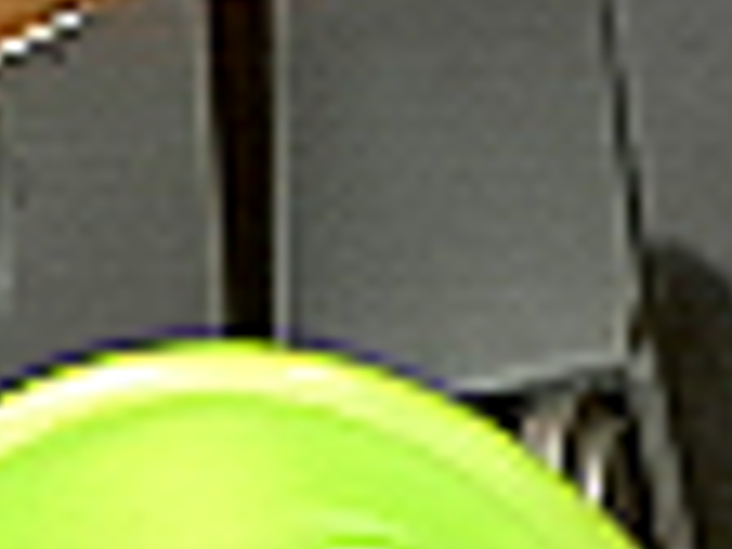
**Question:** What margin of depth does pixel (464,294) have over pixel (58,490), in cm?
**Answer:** Roughly 35.7 centimeters farther from the camera.

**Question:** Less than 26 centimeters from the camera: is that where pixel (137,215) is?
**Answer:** No

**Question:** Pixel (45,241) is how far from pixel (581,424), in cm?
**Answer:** They're about 32.9 centimeters apart.

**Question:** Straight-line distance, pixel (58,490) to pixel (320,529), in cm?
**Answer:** Around 3.1 centimeters, point to point.

